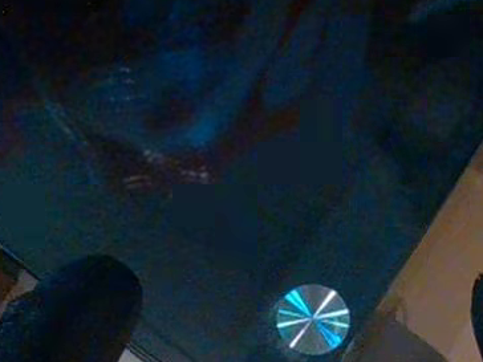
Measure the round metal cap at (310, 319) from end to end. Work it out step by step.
Actual size ≈ 2.8 cm
Endpoints: (276, 319), (349, 319)
Size in pixels = 349 - 276 = 73 px
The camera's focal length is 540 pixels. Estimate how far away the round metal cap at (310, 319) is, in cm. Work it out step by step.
Distance from the camera = focal length × actual size / size in pixels = 540 × 2.8 / 73 = 20.7 cm
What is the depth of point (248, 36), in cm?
26.0
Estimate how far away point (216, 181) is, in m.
0.23
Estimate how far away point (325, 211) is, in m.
0.23
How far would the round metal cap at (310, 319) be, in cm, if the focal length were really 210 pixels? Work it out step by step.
Distance from the camera = focal length × actual size / size in pixels = 210 × 2.8 / 73 = 8.1 cm
